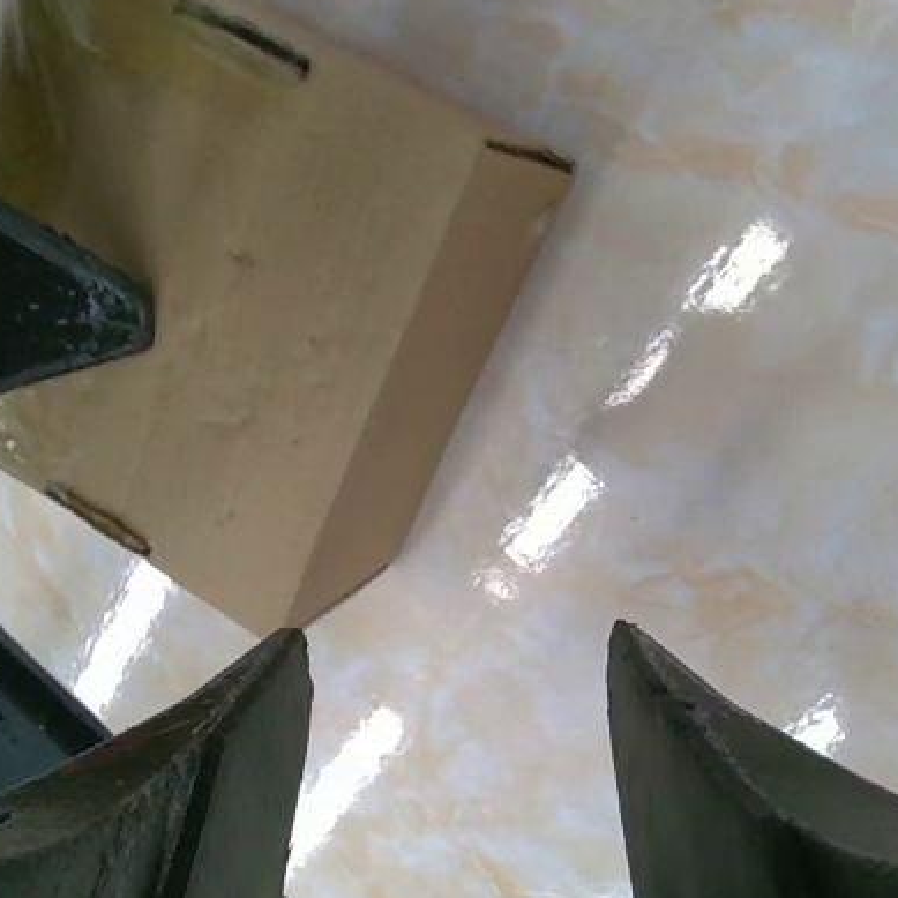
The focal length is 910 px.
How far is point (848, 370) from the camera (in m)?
0.20
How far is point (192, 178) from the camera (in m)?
0.17
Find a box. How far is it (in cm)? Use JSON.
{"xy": [331, 229], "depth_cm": 16.4}
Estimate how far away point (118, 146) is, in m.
0.17
